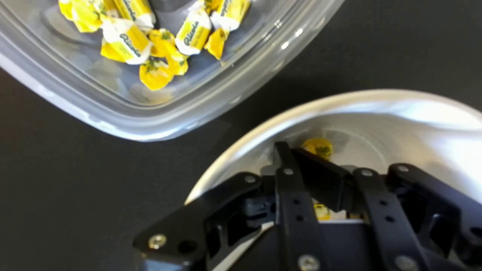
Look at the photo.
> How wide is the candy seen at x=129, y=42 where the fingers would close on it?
1.7 cm
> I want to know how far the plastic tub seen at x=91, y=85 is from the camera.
12.8 cm
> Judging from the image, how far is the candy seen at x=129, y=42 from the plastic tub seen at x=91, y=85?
3.2 cm
